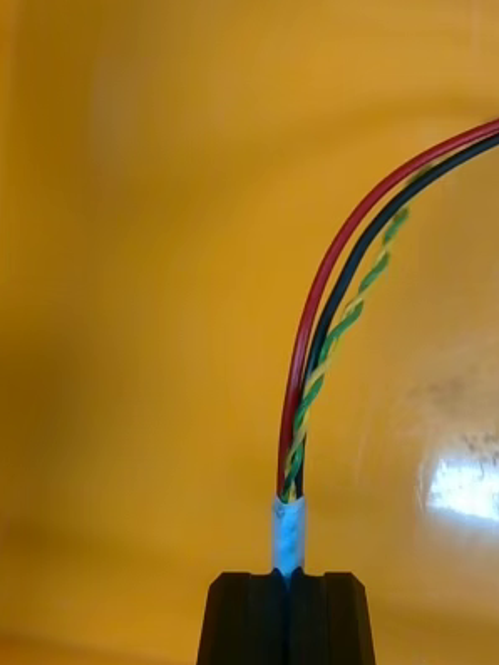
estimated 3D distance, the yellow bin seen at [138, 106] to the point at [283, 233] = 1.5 inches
depth to the yellow bin seen at [138, 106] = 4.8 inches
farther object (the point at [357, 51] | the point at [57, 536]) = the point at [57, 536]
depth of the point at [169, 56] = 4.6 inches
